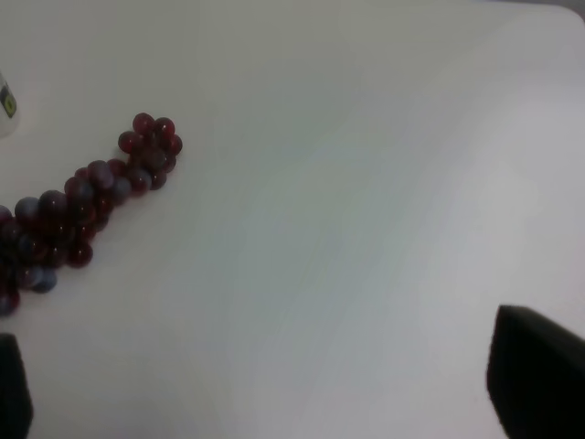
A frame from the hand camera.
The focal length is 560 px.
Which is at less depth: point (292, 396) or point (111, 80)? Point (292, 396).
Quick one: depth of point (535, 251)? About 45.3 centimeters.
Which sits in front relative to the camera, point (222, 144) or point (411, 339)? Point (411, 339).
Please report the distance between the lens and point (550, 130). About 53.4 centimeters.
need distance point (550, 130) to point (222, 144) About 30.8 centimeters.
